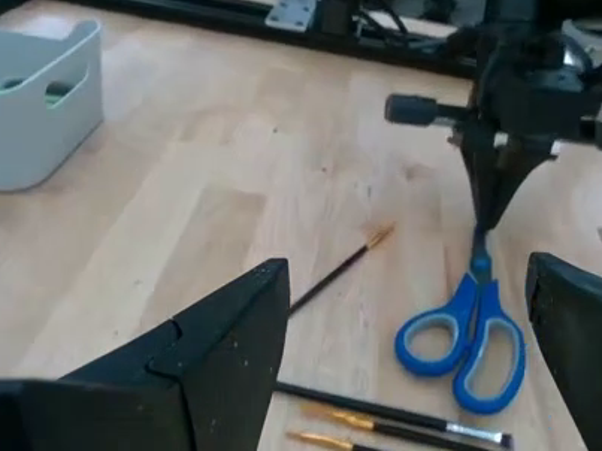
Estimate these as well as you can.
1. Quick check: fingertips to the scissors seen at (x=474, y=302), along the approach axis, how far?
7 in
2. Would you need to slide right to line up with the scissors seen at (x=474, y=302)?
yes
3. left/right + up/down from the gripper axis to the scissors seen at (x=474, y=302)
2 in to the right, 5 in down
